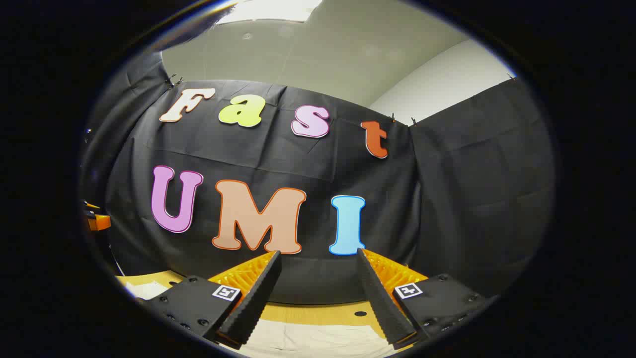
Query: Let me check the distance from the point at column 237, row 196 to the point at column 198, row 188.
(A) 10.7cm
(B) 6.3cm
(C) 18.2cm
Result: C
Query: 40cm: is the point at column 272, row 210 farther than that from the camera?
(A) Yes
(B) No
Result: A
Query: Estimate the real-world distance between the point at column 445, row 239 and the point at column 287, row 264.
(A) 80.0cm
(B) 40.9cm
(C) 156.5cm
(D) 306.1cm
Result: A
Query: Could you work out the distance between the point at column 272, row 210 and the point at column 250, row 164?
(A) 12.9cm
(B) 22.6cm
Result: B
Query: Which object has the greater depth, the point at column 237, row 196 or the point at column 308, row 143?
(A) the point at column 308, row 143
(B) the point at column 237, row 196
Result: A
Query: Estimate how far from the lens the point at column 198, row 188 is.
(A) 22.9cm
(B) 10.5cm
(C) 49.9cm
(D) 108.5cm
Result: C
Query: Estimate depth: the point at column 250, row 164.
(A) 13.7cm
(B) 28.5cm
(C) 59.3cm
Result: C
